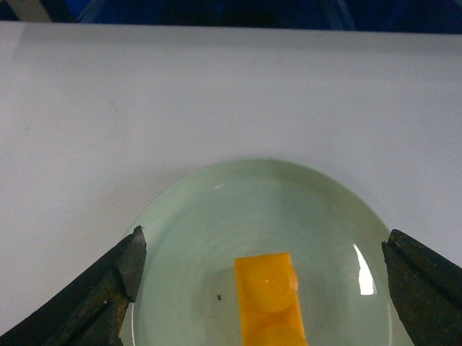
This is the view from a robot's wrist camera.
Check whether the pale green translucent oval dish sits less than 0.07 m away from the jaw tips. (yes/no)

No

